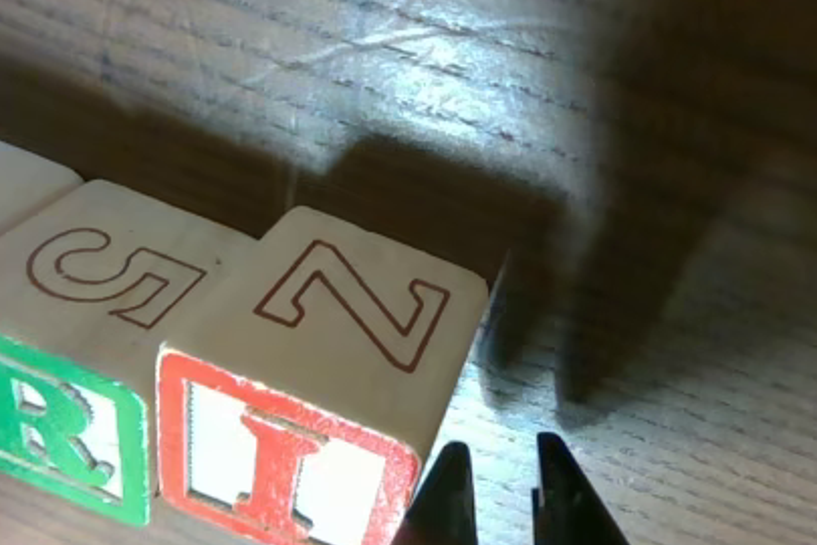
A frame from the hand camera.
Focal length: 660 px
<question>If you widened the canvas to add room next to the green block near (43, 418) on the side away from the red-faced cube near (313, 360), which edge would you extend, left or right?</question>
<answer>Left.</answer>
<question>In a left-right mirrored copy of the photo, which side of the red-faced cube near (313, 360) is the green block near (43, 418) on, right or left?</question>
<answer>Right.</answer>
